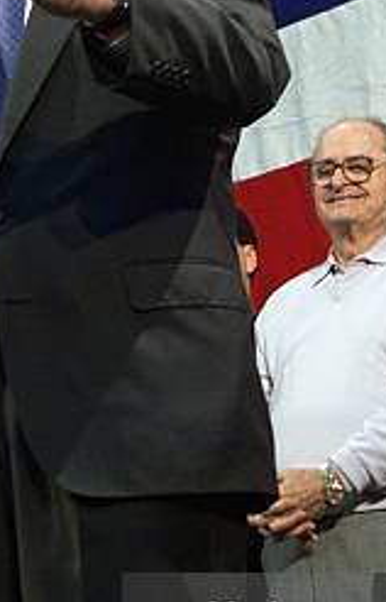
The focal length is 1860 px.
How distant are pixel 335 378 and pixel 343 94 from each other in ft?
2.48

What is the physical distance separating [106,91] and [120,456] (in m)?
0.30

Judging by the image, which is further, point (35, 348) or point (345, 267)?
point (345, 267)

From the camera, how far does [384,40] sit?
11.7 feet

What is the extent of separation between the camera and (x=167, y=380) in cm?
147

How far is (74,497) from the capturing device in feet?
4.66

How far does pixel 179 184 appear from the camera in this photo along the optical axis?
1504mm

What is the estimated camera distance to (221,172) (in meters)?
1.55

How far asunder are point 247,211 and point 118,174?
7.53ft

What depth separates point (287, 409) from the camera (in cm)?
311

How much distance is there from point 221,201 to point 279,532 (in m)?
1.52

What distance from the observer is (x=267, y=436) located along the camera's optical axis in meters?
1.52

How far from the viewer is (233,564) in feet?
5.12

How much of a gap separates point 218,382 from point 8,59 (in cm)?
34

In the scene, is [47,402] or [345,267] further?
[345,267]

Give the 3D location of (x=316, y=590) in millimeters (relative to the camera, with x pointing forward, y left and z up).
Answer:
(2987, -199, -468)

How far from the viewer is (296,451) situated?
308cm

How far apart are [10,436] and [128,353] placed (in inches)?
4.5

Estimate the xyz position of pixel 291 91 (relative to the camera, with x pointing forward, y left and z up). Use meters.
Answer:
(3.73, -0.20, 0.42)

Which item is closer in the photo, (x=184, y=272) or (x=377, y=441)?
(x=184, y=272)

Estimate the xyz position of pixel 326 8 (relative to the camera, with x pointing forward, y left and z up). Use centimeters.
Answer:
(369, -26, 57)
